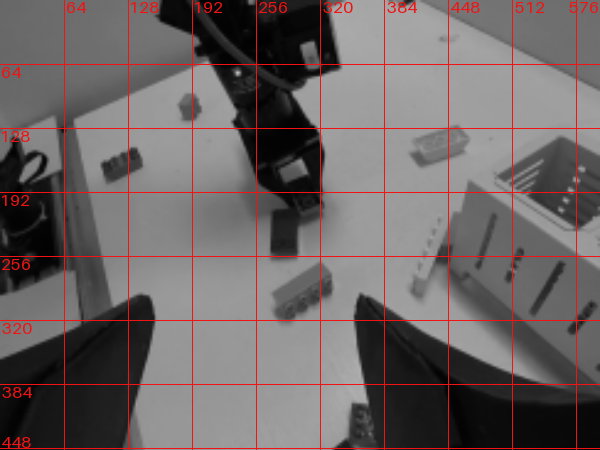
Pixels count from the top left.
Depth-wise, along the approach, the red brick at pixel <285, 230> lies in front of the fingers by 26.2 cm.
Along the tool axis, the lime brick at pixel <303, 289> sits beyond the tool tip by 16.8 cm.
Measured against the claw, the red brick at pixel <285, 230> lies right.
